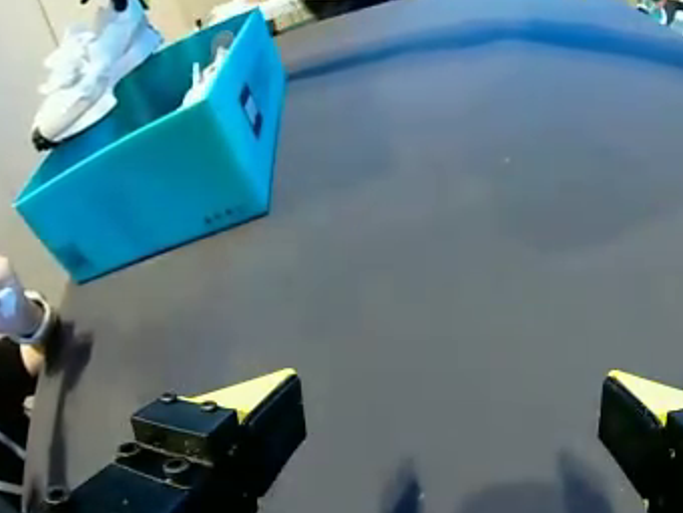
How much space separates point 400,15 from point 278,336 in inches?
28.31

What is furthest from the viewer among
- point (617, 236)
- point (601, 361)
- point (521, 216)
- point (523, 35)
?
point (523, 35)

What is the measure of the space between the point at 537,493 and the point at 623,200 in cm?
24.6

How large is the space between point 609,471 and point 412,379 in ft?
0.451

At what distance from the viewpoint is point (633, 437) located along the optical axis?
76 millimetres

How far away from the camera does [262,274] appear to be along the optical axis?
1.258ft

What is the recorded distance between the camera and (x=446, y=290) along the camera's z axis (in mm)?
304

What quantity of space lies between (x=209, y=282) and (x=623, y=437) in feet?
1.232

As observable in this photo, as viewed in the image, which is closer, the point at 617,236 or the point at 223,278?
the point at 617,236

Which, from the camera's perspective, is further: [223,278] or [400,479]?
[223,278]

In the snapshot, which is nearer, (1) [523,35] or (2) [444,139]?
(2) [444,139]

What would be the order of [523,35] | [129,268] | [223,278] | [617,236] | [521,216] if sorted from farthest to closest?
[523,35], [129,268], [223,278], [521,216], [617,236]

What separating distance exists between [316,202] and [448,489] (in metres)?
0.295

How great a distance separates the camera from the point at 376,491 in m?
0.229

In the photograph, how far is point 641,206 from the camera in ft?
0.930

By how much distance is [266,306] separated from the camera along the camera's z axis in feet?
1.167

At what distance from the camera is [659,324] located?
220mm

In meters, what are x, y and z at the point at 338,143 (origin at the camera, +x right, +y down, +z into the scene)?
(-0.006, -0.130, 0.485)

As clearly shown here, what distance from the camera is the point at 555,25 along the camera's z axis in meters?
0.553

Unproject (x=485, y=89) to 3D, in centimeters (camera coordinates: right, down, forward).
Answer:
(17.0, -20.5, 47.1)

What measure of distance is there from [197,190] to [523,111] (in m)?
0.356

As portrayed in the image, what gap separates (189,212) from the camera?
42.6 centimetres

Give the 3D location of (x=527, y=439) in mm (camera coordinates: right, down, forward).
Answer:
(101, 110, 215)
